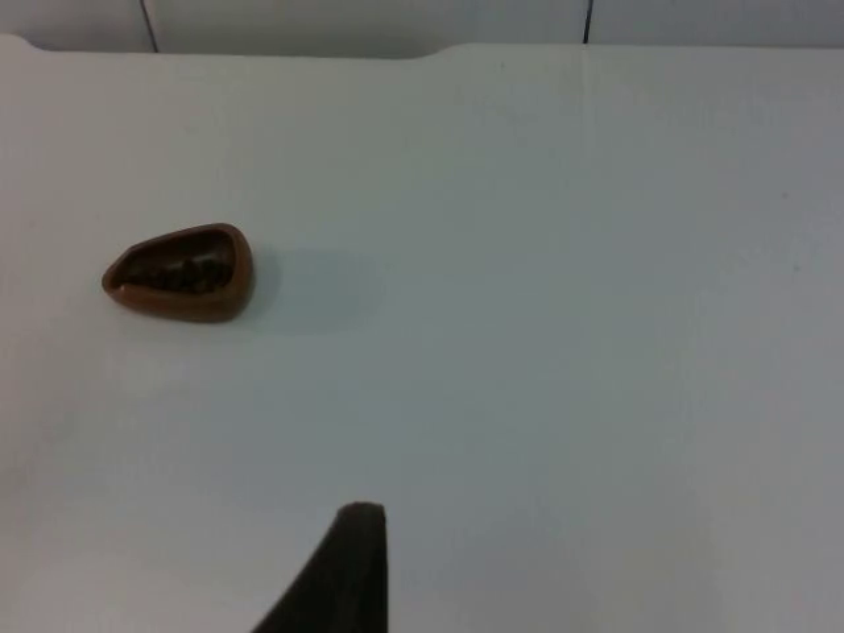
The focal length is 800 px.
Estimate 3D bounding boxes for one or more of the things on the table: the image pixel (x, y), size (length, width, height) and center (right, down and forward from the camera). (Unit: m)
- brown wooden bowl: [202, 273], [0.089, 0.058, 0.034], [-0.151, -0.025, 0.518] m

